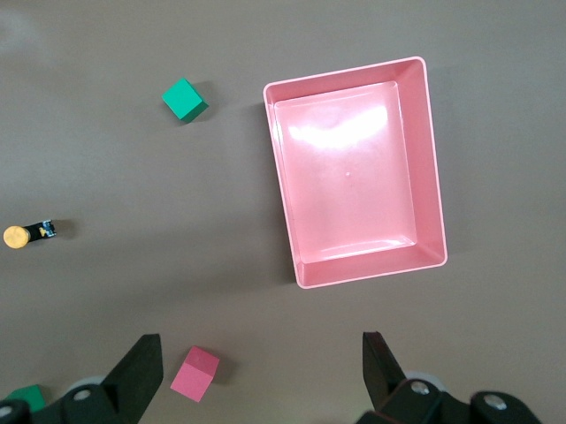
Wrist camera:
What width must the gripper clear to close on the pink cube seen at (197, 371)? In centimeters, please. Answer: 6.1cm
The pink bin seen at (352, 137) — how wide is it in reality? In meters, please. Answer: 0.260m
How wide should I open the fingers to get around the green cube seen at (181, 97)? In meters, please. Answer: 0.059m
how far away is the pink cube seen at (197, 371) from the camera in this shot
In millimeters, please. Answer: 616mm
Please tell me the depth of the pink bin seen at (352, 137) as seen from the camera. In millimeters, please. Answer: 605mm
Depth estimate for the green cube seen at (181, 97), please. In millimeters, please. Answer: 556mm
